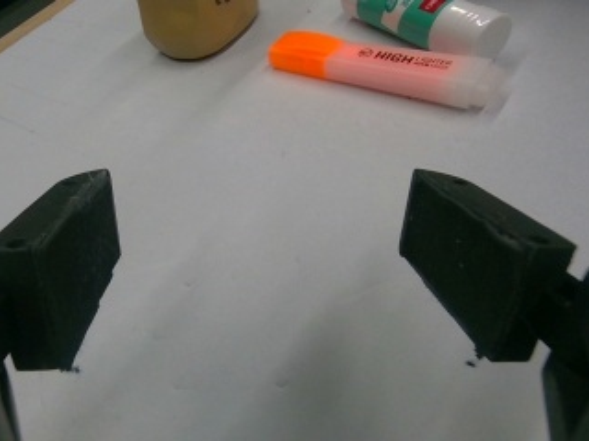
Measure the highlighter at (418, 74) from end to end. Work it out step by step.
Physical size ≈ 12.0 cm
Edges: (269, 51), (500, 87)
Apparent size = sqrt((500 - 269)^2 + (87 - 51)^2) = 234 px
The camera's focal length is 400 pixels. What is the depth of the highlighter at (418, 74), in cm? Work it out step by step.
Distance from the camera = focal length * physical size / apparent size = 400 * 12.0 / 234 = 20.5 cm
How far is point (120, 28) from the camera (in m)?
0.335
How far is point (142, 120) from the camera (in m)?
0.242
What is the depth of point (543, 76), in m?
0.184
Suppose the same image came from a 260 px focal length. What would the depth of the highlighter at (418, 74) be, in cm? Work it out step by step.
Distance from the camera = focal length * physical size / apparent size = 260 * 12.0 / 234 = 13.3 cm
